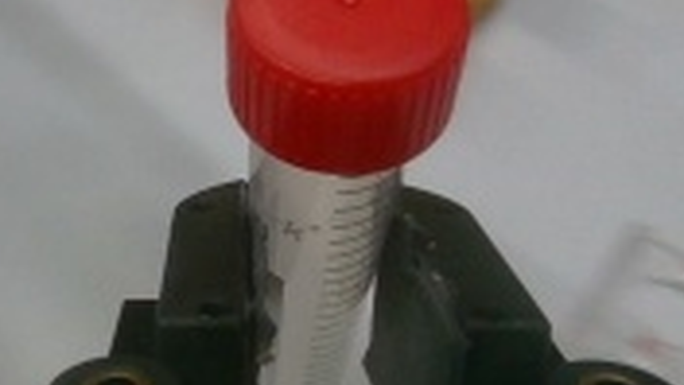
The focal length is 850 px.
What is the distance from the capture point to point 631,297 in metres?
0.18

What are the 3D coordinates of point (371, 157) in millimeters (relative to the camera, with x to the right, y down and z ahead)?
(2, -3, 63)

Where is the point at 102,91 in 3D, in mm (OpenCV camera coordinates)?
(-88, -37, 302)

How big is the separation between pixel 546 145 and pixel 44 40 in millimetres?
190

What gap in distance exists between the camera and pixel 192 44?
0.32 m

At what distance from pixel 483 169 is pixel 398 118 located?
243 mm

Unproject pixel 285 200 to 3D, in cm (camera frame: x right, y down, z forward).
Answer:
(-0.5, 0.1, 7.8)

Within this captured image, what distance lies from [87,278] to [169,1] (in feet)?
0.44

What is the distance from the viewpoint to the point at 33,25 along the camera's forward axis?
1.052 feet

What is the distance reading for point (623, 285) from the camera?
18.7cm

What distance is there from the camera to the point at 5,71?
0.994 feet

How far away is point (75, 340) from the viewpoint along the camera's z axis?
0.780 feet

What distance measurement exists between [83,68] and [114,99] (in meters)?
0.02

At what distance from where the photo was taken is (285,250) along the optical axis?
8.4 cm

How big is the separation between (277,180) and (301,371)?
0.04 meters

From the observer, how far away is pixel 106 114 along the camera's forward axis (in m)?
0.30

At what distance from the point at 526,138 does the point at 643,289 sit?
13.1 cm

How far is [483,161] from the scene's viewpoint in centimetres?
30.2
